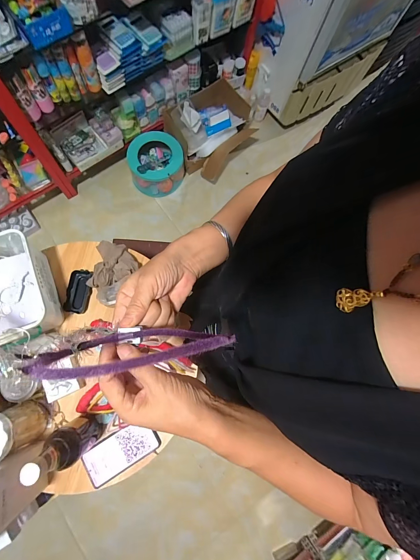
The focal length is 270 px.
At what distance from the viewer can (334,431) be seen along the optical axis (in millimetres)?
206

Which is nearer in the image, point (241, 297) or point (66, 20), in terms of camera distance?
point (241, 297)

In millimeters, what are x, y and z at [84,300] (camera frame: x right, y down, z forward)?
(-321, 52, 631)

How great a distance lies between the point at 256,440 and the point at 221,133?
58.27 inches

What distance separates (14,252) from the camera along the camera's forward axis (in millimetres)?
562

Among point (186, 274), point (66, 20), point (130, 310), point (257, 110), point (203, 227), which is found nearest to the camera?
point (130, 310)

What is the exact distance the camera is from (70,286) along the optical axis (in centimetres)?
63.1

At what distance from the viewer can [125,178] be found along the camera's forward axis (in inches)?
60.52

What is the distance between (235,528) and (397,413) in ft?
4.49

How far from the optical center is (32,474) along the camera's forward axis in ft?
1.15

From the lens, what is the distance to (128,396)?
0.26m

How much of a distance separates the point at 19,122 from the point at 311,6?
4.324 ft

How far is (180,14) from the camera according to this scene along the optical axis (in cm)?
109.3

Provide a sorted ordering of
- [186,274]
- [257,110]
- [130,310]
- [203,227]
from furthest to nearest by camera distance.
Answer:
[257,110], [203,227], [186,274], [130,310]

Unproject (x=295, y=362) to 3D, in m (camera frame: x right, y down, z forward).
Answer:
(0.070, 0.071, 0.236)

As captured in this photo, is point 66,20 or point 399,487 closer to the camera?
point 399,487

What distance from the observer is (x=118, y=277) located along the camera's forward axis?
1.985 ft

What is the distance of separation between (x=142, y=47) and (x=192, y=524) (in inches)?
78.26

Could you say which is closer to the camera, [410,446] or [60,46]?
[410,446]

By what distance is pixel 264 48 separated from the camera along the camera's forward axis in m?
1.48

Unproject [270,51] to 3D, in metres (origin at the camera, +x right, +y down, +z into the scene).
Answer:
(0.301, -1.206, 1.468)

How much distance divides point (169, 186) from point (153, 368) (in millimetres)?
1351

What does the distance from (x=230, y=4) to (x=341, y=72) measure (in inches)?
26.71
